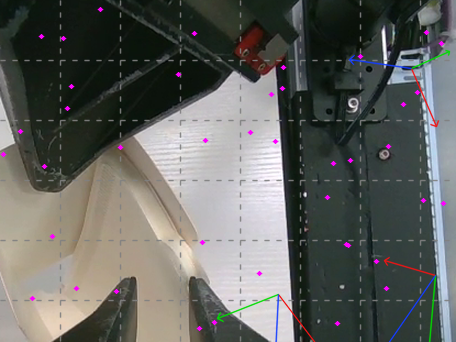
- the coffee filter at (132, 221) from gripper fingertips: 0.03 m
